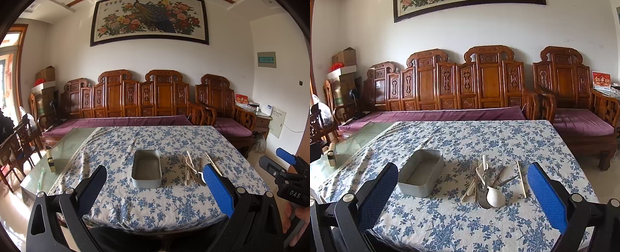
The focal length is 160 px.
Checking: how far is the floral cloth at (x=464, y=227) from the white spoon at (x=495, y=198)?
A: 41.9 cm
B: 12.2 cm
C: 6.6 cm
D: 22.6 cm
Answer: B: 12.2 cm
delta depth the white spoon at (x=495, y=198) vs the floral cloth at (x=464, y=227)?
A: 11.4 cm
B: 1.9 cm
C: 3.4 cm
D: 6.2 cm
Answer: D: 6.2 cm
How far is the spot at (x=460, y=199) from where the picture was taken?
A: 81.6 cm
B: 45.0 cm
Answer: B: 45.0 cm
